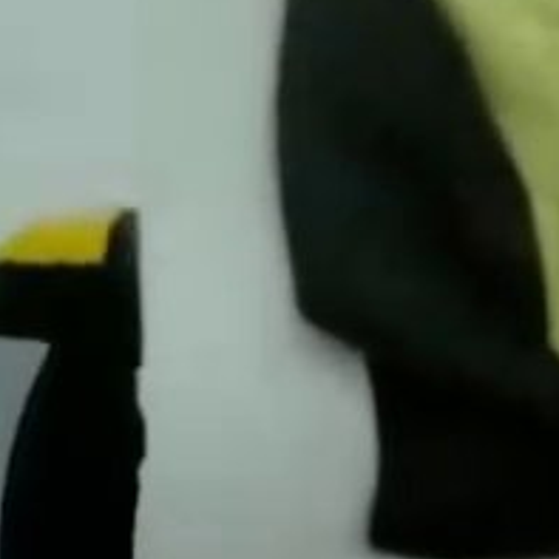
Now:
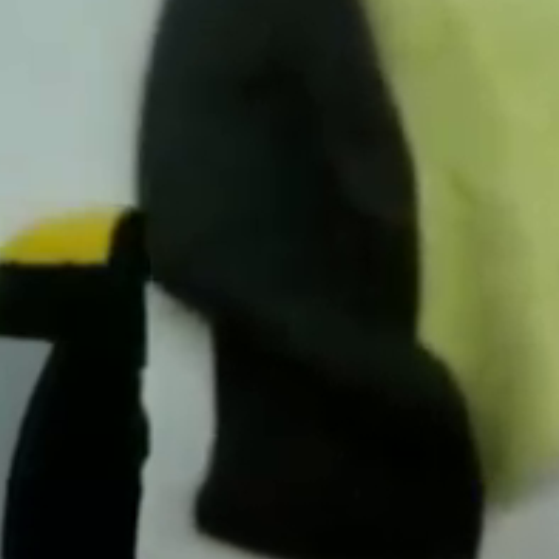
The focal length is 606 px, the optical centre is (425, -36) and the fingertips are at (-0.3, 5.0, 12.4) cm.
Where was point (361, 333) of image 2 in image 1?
[500, 352]
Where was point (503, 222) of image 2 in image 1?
out of view
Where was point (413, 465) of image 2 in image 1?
out of view
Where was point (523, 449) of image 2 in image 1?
out of view
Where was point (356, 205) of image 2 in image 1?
[480, 239]
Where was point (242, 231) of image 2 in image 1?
[386, 267]
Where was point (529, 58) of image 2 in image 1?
out of view
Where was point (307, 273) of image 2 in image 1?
[451, 301]
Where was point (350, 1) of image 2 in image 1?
[448, 53]
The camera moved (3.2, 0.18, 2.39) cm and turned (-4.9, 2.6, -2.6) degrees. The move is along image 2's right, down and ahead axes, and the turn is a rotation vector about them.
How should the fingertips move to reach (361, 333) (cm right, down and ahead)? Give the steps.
Same point in image 1: (500, 352)
Lens distortion: too large to triangulate
Depth ≈ 16.8 cm
Right of the camera ≈ -2.1 cm
Down from the camera ≈ 11.9 cm
Offset = (right, down, depth) - fingertips = (-2.1, 11.9, 16.8) - (-0.3, 5.0, 12.4) = (-1.8, 6.9, 4.4) cm
Would the fingertips close on that exact spot? no
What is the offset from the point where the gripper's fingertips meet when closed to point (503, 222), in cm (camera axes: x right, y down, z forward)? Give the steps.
Same point in image 1: out of view, so can't triangulate
Depth ≈ 20.7 cm
Right of the camera ≈ 2.9 cm
Down from the camera ≈ 9.5 cm
Offset = (right, down, depth) - fingertips = (2.9, 9.5, 20.7) - (-0.3, 5.0, 12.4) = (3.2, 4.5, 8.3) cm
Would the fingertips close on that exact spot? no
